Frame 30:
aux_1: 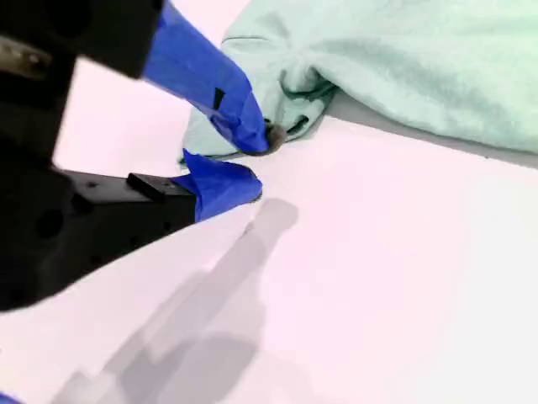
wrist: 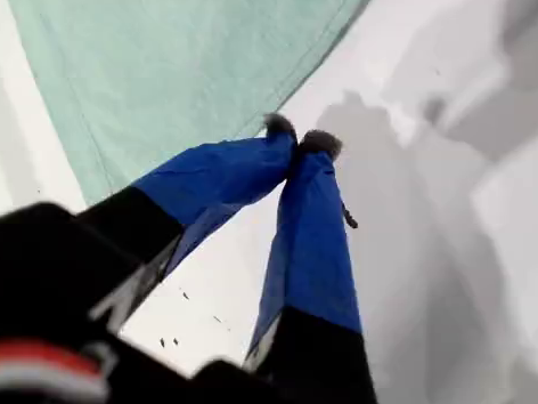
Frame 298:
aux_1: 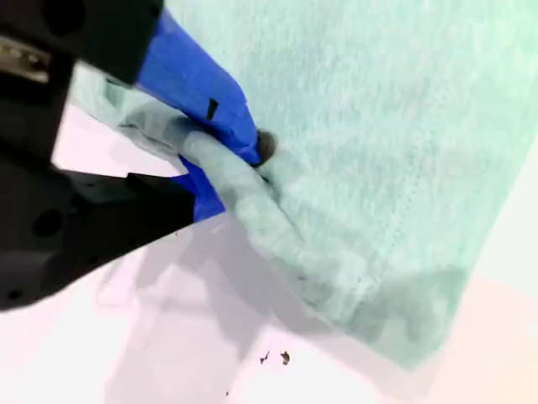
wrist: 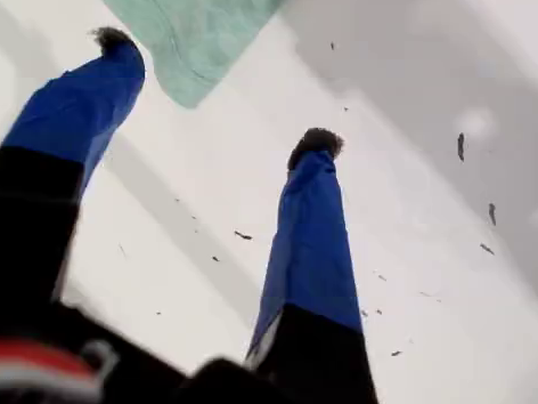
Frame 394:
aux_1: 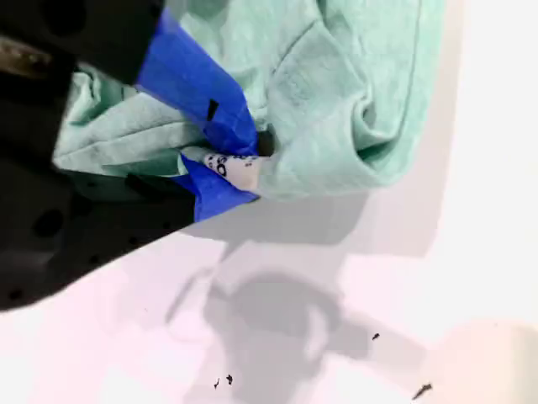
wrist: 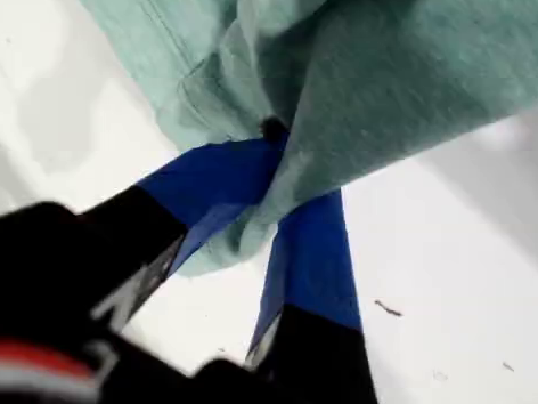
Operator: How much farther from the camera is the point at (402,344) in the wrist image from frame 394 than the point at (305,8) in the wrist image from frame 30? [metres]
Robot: 0.056
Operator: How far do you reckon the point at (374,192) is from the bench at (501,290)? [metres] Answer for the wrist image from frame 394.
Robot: 0.057
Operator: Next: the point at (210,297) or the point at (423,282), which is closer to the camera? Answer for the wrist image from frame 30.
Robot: point at (423,282)
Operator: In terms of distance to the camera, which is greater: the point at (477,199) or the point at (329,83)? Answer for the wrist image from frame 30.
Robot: point at (329,83)
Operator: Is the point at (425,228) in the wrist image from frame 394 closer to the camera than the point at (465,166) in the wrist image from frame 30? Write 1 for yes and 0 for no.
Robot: 0
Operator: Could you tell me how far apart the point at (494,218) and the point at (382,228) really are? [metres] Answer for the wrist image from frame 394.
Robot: 0.044
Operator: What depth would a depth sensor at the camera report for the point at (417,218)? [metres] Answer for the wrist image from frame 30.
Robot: 0.168
